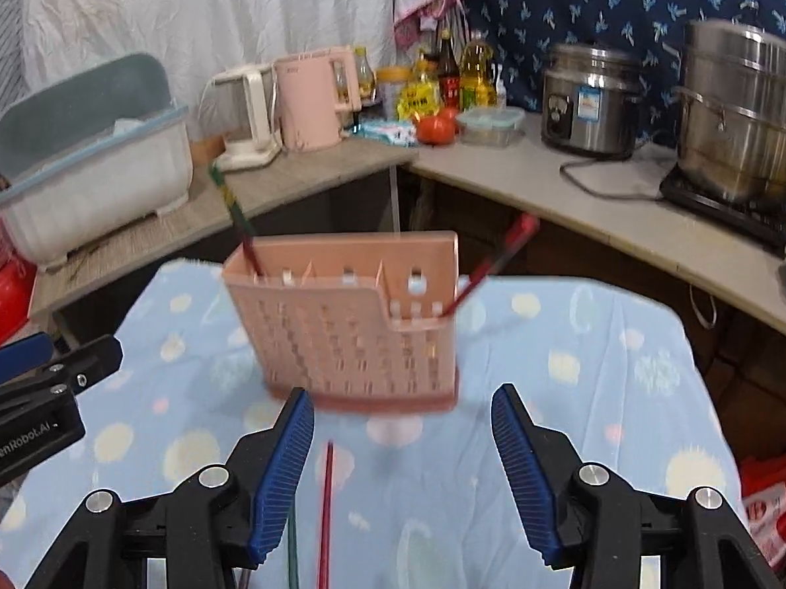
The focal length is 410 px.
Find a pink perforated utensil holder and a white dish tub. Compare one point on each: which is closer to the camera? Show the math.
Pink perforated utensil holder: at (342, 320), depth ≈ 30.1 cm
White dish tub: at (137, 172), depth ≈ 56.7 cm
Depths: 30.1 < 56.7
Answer: pink perforated utensil holder
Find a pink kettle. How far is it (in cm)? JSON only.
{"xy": [306, 79], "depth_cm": 79.4}
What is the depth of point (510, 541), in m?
0.249
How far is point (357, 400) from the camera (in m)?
0.357
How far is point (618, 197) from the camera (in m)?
0.656
